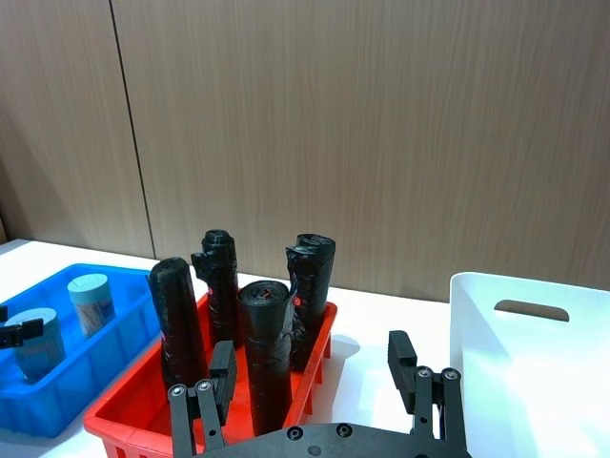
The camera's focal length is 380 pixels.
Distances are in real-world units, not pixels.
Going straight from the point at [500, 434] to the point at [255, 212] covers 0.466 m.
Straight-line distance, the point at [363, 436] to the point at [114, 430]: 0.279 m.
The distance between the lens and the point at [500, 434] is 0.383 m.
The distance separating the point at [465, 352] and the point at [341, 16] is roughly 0.477 m.
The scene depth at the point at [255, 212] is 0.661 m.
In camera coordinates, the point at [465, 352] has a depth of 0.481 m.
